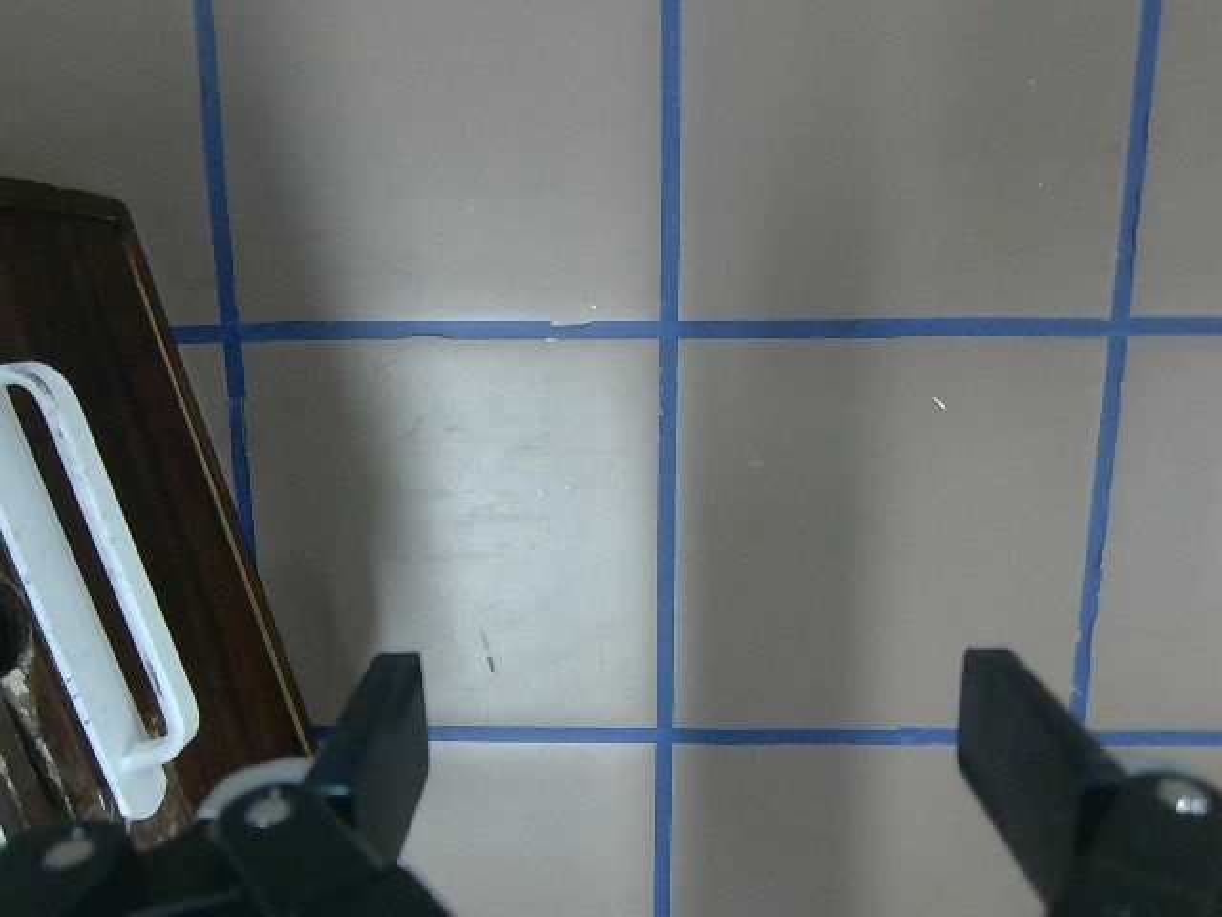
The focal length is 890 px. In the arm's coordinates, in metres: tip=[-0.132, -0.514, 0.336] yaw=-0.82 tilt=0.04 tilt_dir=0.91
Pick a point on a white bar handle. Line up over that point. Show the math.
White bar handle: at (128, 755)
Spot straight below the gripper: (665, 425)
Offset right in the picture ≈ -0.214 m
Offset up in the picture ≈ -0.106 m
Picture right, in the arm's axes = (cos(yaw), sin(yaw)) = (cos(-0.82), sin(-0.82)) = (0.682, -0.731)
Picture up, in the arm's axes = (-sin(yaw), cos(yaw)) = (0.731, 0.682)
Move = offset right × picture right + offset up × picture up = -0.214 × (0.682, -0.731) + (-0.106) × (0.731, 0.682) = (-0.223, 0.084) m
Goal = tip + move = (-0.132, -0.514) + (-0.223, 0.084) = (-0.355, -0.430) m
Distance to move = √((-0.223)² + 0.084²) = 0.238 m
Already lined up (within 0.02 m)? 0.238 ≥ 0.02, so no
